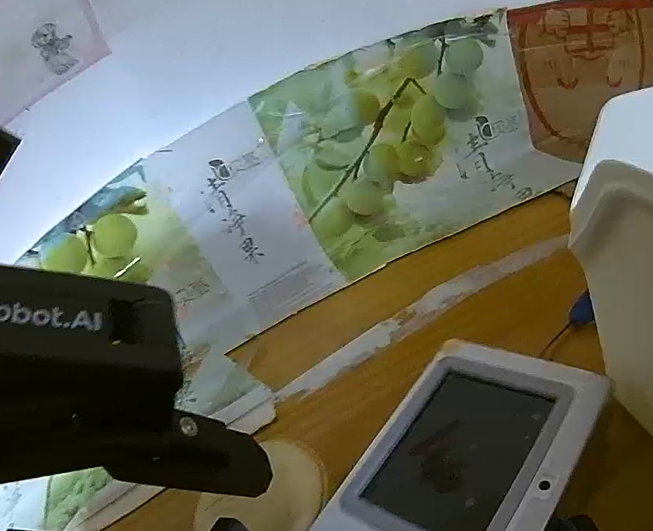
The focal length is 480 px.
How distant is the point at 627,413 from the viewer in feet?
0.390

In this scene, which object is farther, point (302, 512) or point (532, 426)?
point (302, 512)

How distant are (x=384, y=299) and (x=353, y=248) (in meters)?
0.060

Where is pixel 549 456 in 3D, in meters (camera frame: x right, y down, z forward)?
(0.053, 0.044, 0.099)

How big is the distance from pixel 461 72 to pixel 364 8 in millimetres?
68

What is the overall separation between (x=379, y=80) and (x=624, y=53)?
0.186 m

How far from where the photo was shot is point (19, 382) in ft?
0.251

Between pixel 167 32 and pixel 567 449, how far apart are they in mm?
251

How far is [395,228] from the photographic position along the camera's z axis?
0.905 ft

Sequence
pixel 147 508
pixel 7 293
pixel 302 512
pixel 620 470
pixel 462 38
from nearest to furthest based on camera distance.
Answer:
1. pixel 7 293
2. pixel 620 470
3. pixel 302 512
4. pixel 147 508
5. pixel 462 38

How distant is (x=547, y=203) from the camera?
0.779ft

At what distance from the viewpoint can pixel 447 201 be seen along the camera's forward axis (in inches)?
10.90

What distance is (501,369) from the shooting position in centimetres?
12.6

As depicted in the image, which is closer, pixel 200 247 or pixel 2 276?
pixel 2 276

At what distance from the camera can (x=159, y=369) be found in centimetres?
8.6

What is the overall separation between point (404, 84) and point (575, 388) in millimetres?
200

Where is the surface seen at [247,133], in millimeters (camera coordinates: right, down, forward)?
(-43, -72, 249)

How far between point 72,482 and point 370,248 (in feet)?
0.700

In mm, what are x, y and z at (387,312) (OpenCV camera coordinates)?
(28, 21, 215)

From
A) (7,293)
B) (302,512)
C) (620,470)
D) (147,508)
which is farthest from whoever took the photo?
(147,508)

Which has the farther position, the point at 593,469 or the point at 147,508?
the point at 147,508

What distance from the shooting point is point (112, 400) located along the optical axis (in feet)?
0.287

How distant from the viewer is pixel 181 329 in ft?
0.916
